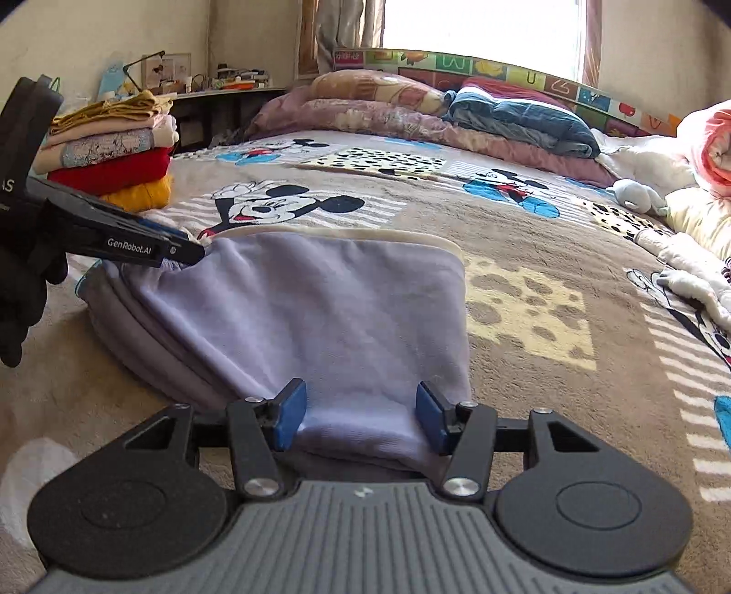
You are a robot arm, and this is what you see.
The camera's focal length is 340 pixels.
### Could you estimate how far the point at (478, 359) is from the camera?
The camera is separated from the point at (478, 359) by 0.204 m.

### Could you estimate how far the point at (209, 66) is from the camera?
The camera is separated from the point at (209, 66) by 1.666 m.

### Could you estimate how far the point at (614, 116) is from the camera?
The camera is separated from the point at (614, 116) by 1.056 m.

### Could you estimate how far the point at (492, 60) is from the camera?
The camera is separated from the point at (492, 60) by 1.165 m.

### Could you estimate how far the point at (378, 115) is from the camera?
The camera is separated from the point at (378, 115) by 1.110 m.

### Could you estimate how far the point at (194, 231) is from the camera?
The camera is separated from the point at (194, 231) by 0.336 m.

